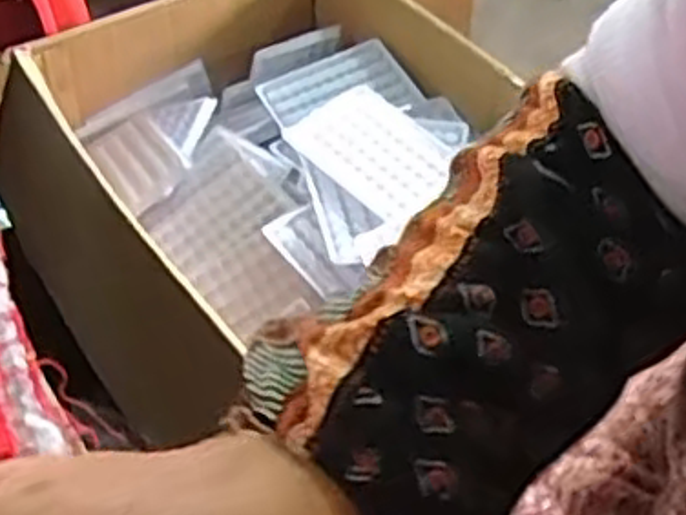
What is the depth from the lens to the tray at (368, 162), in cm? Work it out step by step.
Edge pixels: (316, 108), (431, 201)
Actual size across the line of sight ≈ 11.9 cm
Size in pixels = √((431 − 316)² + (201 − 108)²) = 148 px
Focal length ≈ 1060 px
Distance from the camera = focal length × actual size / size in pixels = 1060 × 11.9 / 148 = 85.2 cm
